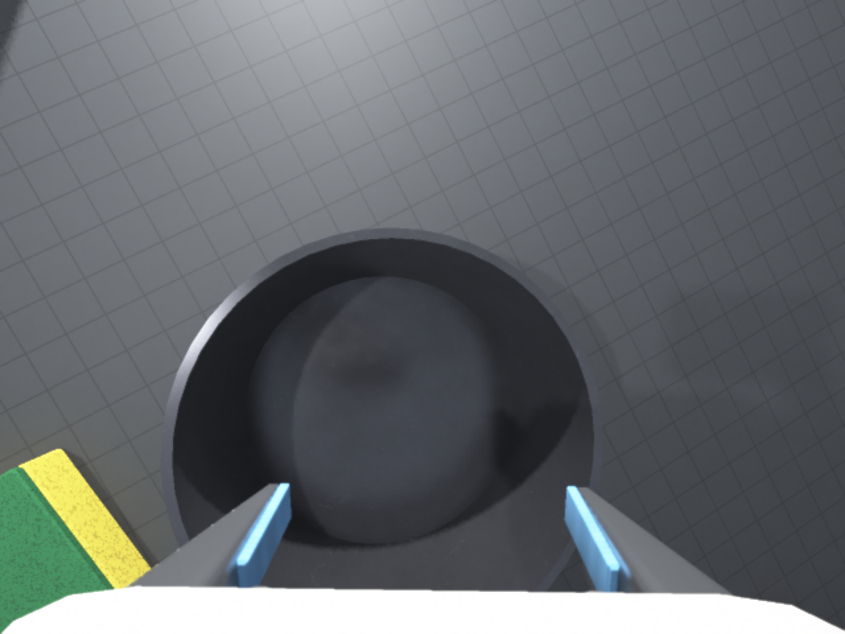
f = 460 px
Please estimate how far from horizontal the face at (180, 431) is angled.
87 degrees.
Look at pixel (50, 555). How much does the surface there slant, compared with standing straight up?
90 degrees.
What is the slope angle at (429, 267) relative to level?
83 degrees.
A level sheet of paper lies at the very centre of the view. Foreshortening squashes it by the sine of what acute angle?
82 degrees.
